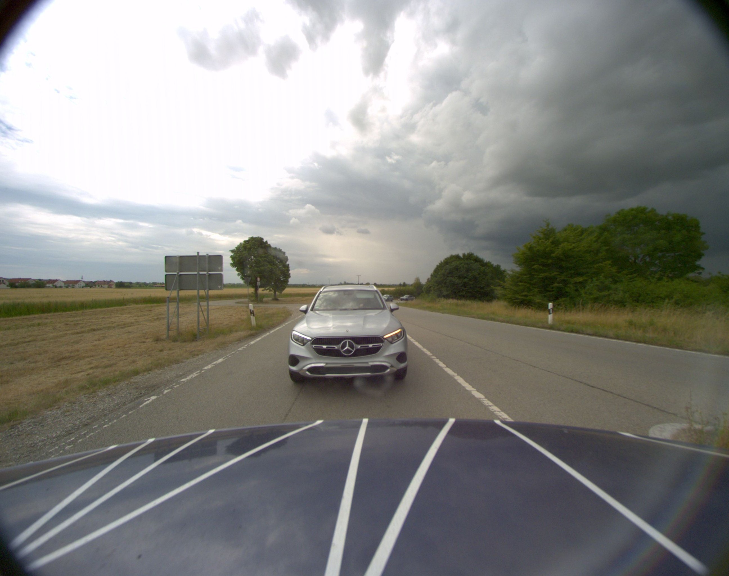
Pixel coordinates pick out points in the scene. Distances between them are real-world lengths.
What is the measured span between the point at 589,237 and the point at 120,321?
110ft

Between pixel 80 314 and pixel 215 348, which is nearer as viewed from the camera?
pixel 215 348

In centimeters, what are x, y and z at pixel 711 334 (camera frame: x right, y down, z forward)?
(1093, 139, 810)

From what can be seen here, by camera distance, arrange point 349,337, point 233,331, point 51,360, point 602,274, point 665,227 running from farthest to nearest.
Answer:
point 665,227, point 602,274, point 233,331, point 51,360, point 349,337

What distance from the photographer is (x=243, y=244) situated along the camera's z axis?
30.6 metres

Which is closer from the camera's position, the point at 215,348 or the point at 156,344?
the point at 215,348

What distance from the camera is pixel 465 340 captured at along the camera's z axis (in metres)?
8.26

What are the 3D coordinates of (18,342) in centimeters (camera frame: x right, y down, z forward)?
(-1174, 173, 866)

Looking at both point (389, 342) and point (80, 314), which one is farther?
point (80, 314)

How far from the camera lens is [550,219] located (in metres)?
18.3

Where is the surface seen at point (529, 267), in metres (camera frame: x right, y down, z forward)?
(12.50, -1.75, 19.56)

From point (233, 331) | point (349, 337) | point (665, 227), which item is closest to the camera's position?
point (349, 337)

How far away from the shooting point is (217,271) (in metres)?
8.95

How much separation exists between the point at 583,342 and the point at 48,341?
59.6 feet

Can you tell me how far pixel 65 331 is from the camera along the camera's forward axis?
1076cm

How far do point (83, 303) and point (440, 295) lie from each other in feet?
121

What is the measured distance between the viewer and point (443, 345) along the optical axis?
7.44 metres

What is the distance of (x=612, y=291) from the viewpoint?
1561cm

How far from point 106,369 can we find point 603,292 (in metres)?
23.1

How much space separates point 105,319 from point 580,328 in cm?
2396

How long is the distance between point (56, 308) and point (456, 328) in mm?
26909

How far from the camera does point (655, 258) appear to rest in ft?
57.6

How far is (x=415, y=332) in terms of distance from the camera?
9657 millimetres
